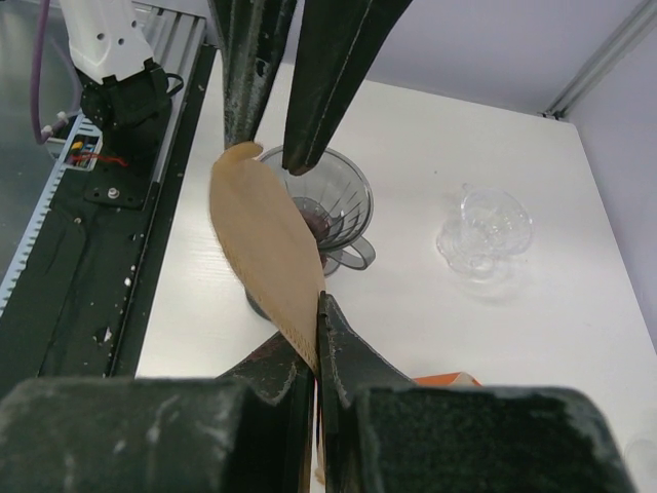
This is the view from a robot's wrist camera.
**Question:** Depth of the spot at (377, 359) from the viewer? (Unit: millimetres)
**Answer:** 89

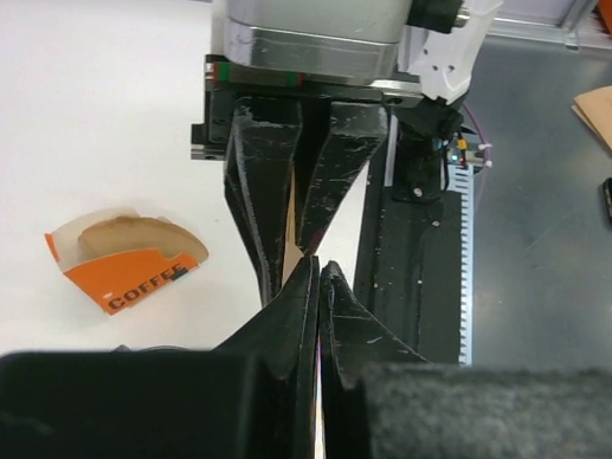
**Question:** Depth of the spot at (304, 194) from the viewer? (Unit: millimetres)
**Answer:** 189

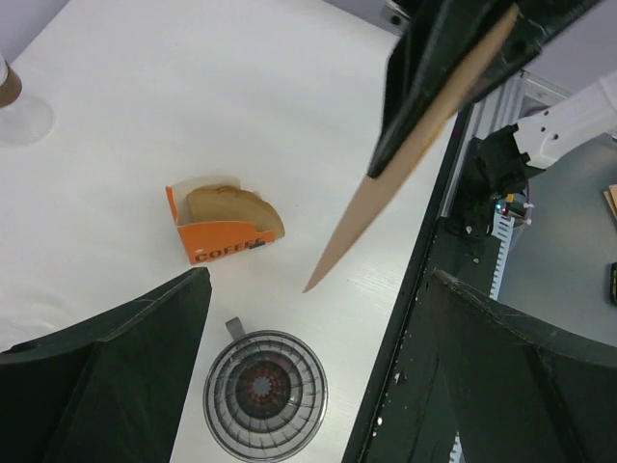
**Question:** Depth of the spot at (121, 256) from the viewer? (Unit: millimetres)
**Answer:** 531

